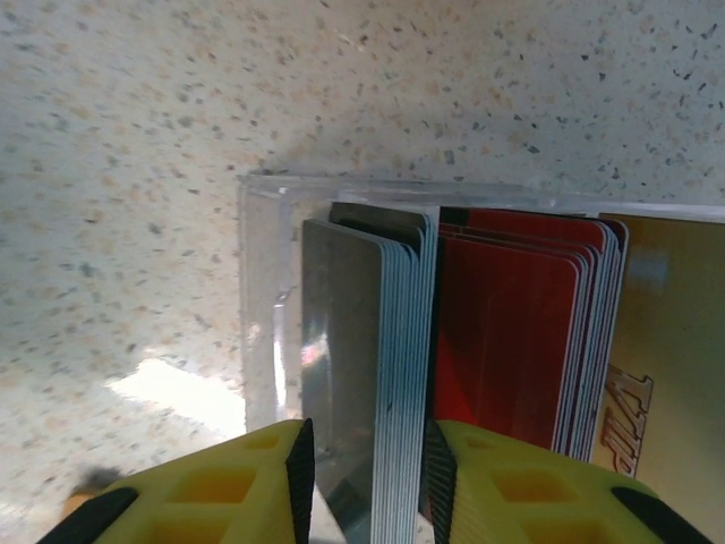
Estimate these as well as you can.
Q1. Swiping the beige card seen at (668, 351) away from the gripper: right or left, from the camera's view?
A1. right

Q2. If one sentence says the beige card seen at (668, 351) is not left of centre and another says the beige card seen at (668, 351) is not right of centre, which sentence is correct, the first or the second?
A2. the first

